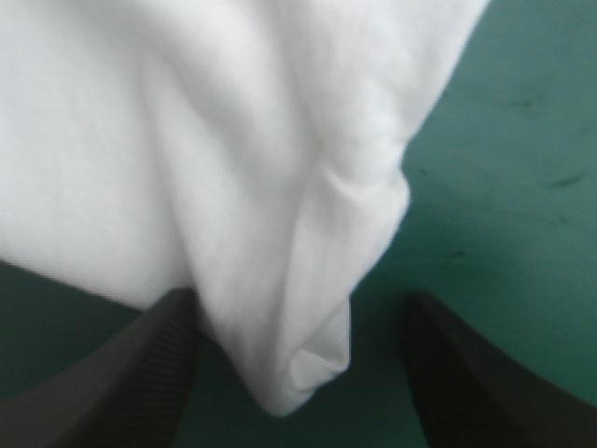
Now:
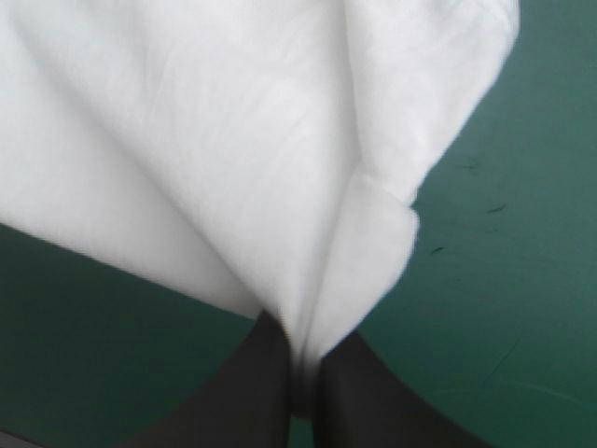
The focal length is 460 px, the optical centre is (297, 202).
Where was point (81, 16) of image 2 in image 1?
out of view
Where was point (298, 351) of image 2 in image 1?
moved
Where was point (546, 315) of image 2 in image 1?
out of view
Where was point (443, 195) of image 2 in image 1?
[467, 159]
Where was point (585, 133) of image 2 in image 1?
out of view
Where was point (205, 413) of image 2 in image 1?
on the gripper
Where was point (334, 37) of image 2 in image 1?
out of view
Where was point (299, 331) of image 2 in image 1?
moved
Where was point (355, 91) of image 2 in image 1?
out of view
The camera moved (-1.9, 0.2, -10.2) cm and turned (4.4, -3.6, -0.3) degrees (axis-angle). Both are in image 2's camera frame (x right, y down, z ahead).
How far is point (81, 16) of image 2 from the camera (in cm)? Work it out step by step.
Same point in image 1: out of view, so can't triangulate
Depth by eye ~ 20.6 cm
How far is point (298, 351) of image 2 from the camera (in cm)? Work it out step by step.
Same point in image 1: it moved, so can't triangulate
Depth by eye ~ 10.5 cm
